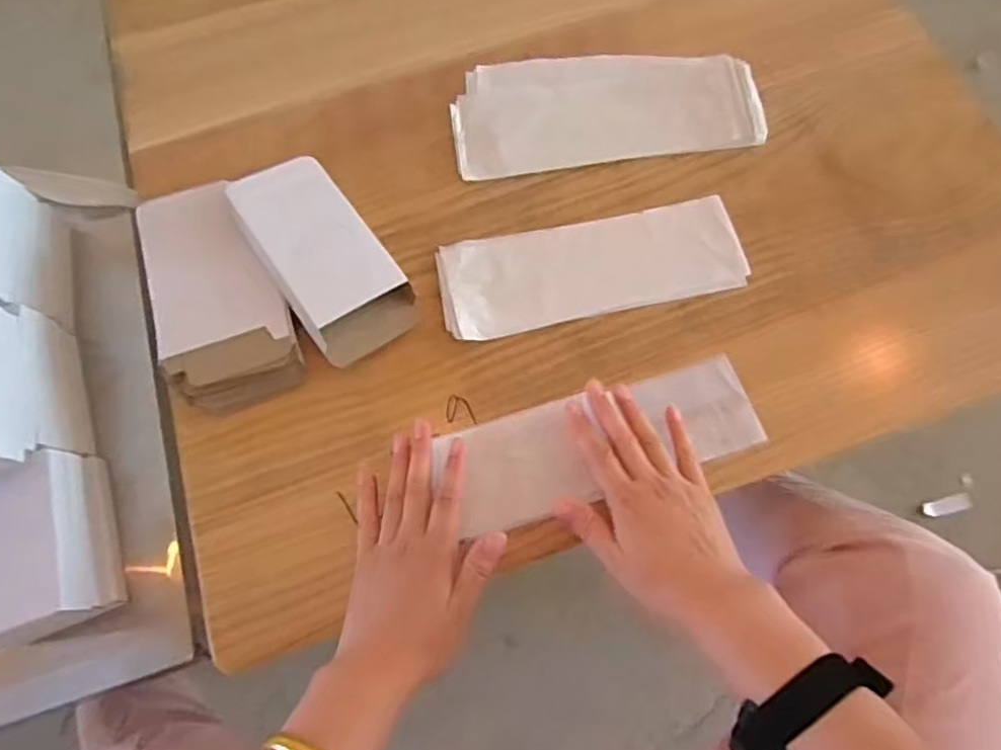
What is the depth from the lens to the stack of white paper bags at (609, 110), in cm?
63.1
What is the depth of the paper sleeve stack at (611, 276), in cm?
57.5
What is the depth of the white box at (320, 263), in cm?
56.4
